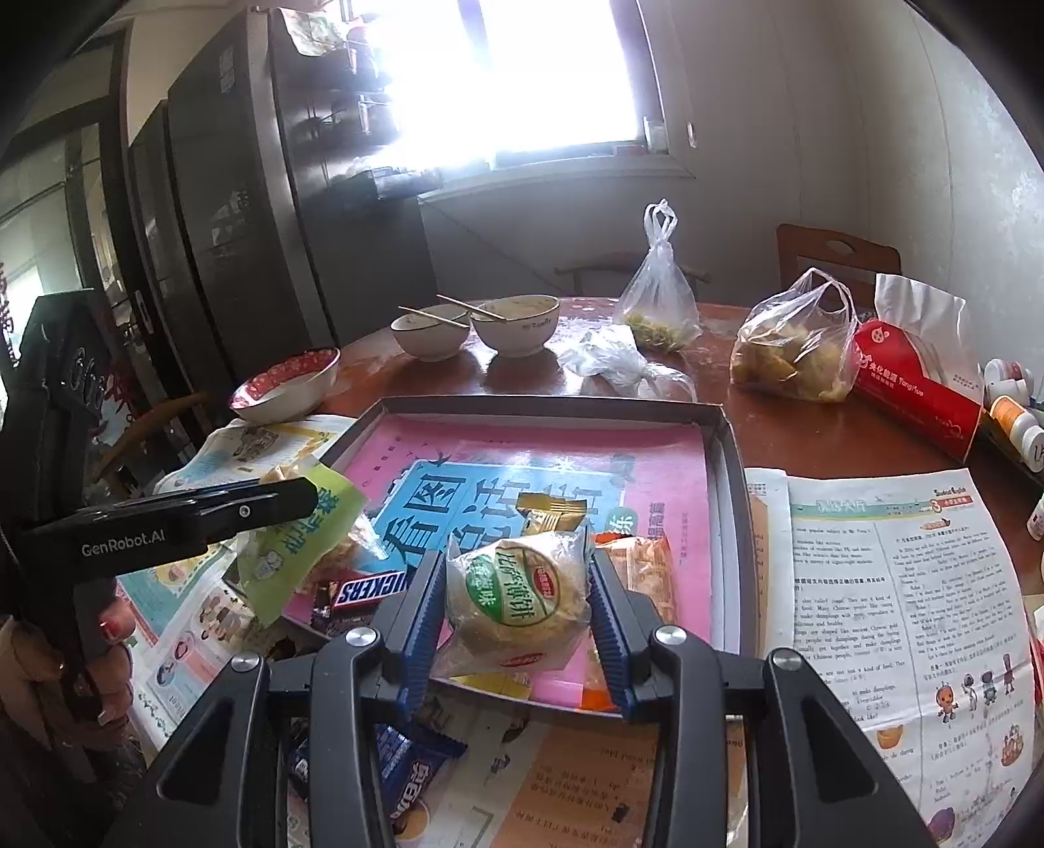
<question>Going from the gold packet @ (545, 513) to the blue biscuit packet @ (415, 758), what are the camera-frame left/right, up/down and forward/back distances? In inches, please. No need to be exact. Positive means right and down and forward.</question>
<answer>(-2, 4, -3)</answer>
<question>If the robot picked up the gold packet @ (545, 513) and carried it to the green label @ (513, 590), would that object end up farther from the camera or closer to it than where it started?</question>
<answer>closer</answer>
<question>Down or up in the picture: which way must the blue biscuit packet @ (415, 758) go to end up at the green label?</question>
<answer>up</answer>
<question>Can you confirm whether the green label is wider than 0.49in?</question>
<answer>yes</answer>
